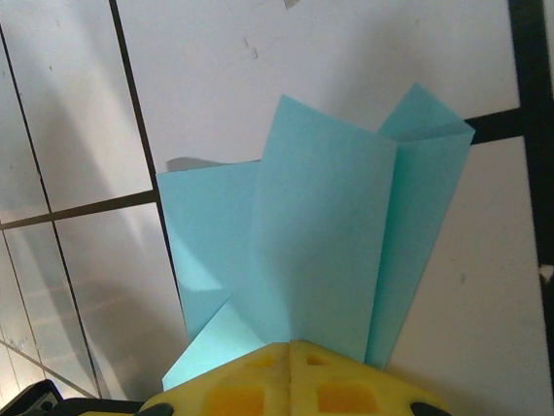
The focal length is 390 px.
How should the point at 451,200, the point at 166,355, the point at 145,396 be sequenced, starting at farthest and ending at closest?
the point at 145,396, the point at 166,355, the point at 451,200

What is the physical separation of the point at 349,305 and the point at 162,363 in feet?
0.308

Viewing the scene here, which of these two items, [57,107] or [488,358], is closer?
[488,358]

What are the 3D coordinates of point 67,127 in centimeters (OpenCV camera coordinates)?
(-8.3, -3.2, 15.3)

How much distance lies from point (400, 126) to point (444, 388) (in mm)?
48

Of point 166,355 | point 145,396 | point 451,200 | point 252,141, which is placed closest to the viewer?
point 451,200

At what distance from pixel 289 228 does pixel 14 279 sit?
0.259 meters

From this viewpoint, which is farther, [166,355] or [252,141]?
[166,355]

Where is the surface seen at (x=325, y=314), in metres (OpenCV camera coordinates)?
(0.010, 0.023, 0.082)

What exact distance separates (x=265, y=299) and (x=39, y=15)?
14.2cm

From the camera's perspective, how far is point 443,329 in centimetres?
6.7

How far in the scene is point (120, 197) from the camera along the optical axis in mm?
136

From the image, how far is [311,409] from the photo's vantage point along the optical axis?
61 mm

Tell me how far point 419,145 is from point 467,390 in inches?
1.73

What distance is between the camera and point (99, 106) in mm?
132

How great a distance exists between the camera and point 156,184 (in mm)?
119

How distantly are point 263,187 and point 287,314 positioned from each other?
0.099 feet

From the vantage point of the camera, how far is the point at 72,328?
0.202m

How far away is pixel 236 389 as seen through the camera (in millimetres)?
70

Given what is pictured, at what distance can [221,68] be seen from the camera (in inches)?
3.56

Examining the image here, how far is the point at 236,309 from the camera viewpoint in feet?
0.332

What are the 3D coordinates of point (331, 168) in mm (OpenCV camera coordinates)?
(11, -8, 74)

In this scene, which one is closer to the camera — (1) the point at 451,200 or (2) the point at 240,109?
(1) the point at 451,200
